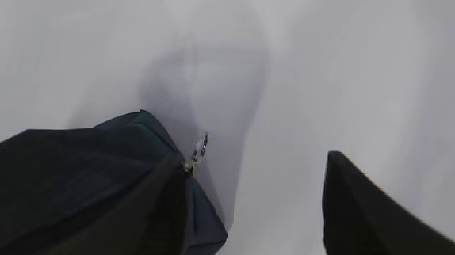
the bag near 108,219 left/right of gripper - Left
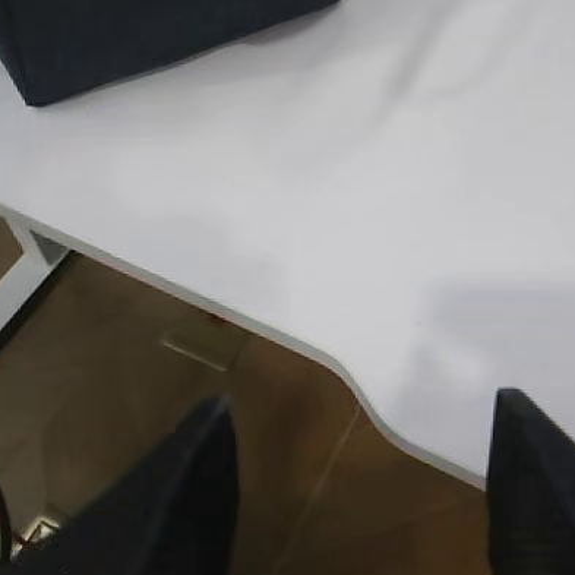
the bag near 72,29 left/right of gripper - Left
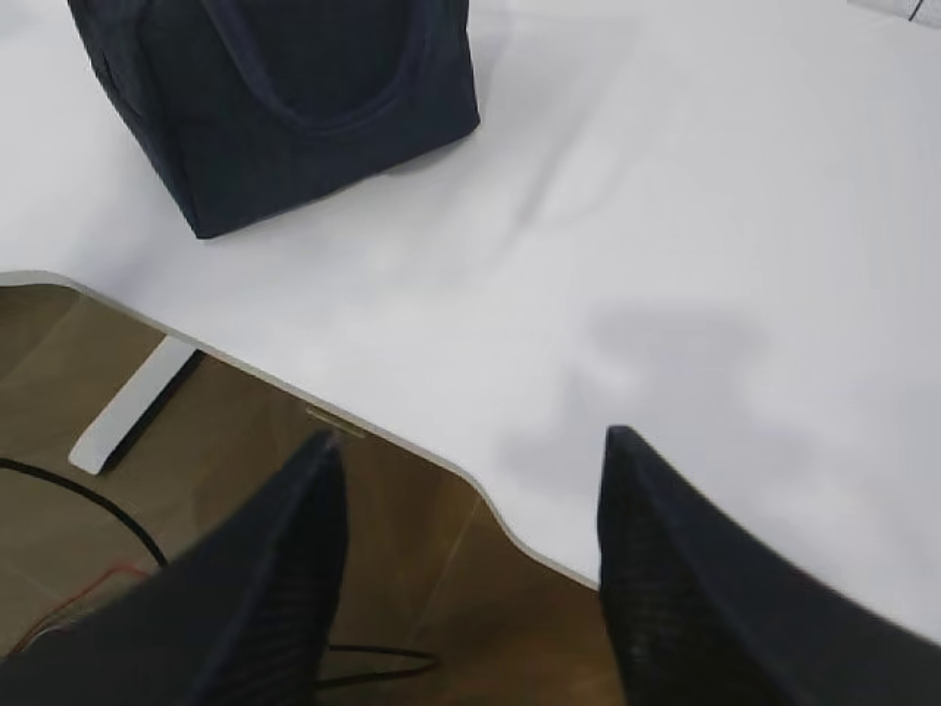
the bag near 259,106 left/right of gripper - Left
